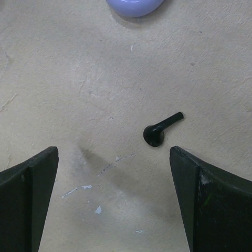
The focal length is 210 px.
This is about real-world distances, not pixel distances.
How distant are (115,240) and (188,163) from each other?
10.3 centimetres

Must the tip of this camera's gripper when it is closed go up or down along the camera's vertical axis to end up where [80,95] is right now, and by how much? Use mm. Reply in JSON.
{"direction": "up", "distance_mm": 43}

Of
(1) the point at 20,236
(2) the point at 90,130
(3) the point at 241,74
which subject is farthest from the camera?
(2) the point at 90,130

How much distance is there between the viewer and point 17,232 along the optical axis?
0.280ft

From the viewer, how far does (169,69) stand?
154 mm

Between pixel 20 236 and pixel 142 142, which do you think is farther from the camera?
pixel 142 142

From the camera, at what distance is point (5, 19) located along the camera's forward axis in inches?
6.92

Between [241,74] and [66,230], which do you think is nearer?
[241,74]

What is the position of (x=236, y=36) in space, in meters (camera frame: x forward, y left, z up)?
(0.145, -0.076, 0.061)

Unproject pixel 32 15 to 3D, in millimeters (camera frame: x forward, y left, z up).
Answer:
(171, 79, 94)

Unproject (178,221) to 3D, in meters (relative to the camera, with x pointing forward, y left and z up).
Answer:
(0.159, -0.041, -0.074)

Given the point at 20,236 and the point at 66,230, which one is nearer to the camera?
the point at 20,236

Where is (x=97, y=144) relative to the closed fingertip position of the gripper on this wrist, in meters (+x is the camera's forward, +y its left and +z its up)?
(0.018, 0.014, 0.003)

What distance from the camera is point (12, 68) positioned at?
17.7 centimetres

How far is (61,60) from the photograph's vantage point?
0.553 feet

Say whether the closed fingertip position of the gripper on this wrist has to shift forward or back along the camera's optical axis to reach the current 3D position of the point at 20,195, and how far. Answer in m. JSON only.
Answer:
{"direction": "back", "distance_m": 0.061}

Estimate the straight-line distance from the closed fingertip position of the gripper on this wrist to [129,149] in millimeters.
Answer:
18

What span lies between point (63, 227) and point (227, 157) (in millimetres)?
147

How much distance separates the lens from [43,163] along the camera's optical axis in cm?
11.7

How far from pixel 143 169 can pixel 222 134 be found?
63mm

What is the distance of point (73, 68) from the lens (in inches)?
6.58

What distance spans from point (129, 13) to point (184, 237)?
0.17 metres

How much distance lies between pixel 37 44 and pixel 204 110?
0.477 ft

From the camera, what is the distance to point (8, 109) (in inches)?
7.11

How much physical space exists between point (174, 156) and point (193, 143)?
0.02 m

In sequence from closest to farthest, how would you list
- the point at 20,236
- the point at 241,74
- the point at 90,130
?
the point at 20,236, the point at 241,74, the point at 90,130

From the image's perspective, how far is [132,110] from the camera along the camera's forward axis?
16.1 centimetres
